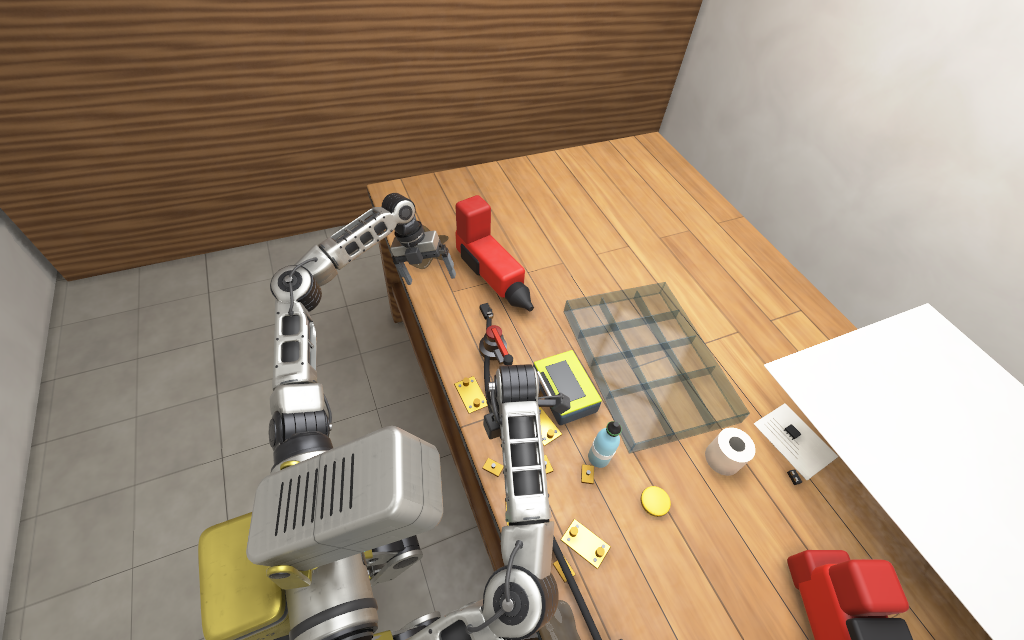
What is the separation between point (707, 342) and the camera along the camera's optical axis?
5.012 ft

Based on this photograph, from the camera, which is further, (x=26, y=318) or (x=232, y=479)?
(x=26, y=318)

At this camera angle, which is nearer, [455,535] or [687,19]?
[455,535]

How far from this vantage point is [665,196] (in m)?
1.959

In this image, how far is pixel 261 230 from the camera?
262.1cm

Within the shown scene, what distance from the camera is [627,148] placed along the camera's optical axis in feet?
7.036

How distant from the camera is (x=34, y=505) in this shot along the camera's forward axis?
5.888ft

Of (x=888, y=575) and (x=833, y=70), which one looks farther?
(x=833, y=70)

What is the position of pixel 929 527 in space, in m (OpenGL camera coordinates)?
(0.844, -0.419, -1.018)

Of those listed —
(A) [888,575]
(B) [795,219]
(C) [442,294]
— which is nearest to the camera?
(A) [888,575]

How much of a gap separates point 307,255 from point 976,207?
219.8 centimetres

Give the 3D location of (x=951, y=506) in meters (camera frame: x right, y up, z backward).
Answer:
(0.915, -0.388, -1.049)

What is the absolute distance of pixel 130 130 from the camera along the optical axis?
2039 millimetres

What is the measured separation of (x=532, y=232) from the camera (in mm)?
1772

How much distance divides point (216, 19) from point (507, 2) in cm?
117.9

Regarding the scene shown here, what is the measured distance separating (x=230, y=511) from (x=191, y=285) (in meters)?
1.197

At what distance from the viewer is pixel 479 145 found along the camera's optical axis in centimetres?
275.7

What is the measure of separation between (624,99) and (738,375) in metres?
2.041

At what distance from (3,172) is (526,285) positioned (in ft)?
6.968

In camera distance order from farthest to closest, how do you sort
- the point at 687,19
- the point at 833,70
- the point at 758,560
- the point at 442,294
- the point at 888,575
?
the point at 687,19 > the point at 833,70 > the point at 442,294 > the point at 758,560 > the point at 888,575

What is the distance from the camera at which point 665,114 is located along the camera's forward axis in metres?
3.114

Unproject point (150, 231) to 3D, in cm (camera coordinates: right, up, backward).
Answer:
(-171.5, 42.0, -239.0)

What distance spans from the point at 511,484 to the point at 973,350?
53.96 inches
